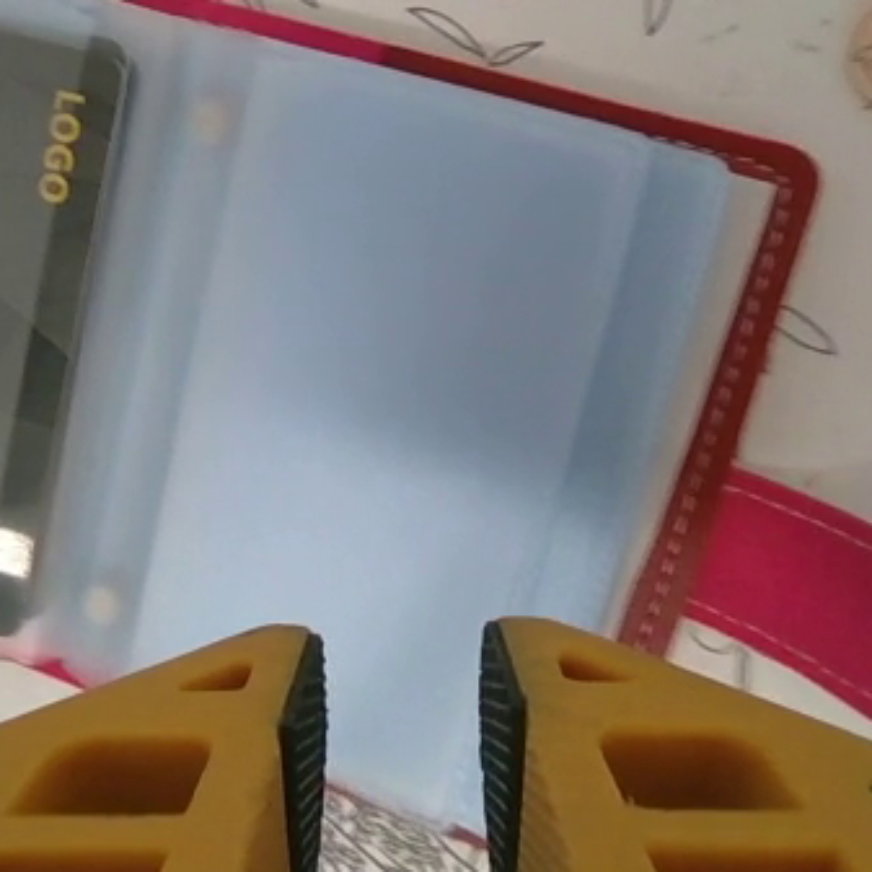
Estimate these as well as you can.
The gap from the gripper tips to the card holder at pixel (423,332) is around 2.2 inches.
